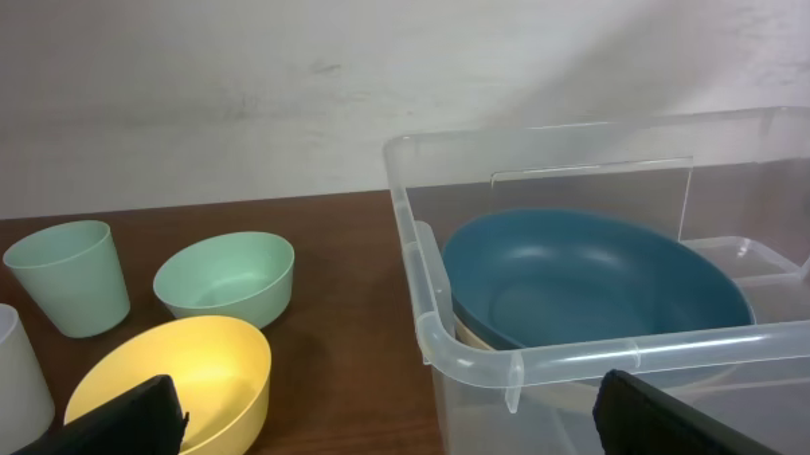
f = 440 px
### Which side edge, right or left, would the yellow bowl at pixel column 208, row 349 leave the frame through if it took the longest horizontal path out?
right

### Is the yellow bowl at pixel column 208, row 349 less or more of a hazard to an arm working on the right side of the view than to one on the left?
less

